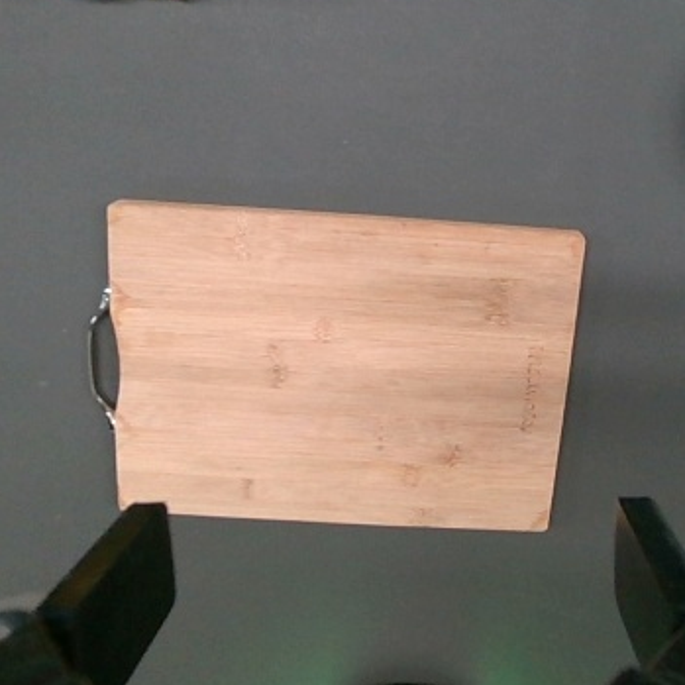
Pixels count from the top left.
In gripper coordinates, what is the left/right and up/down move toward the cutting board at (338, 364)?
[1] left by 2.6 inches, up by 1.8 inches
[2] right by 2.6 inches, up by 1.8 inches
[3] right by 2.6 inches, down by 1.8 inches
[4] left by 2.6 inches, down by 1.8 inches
[4] left by 2.6 inches, down by 1.8 inches
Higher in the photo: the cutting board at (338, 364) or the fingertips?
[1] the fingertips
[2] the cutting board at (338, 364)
[2] the cutting board at (338, 364)
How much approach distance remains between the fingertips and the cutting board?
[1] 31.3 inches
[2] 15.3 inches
[2] 15.3 inches
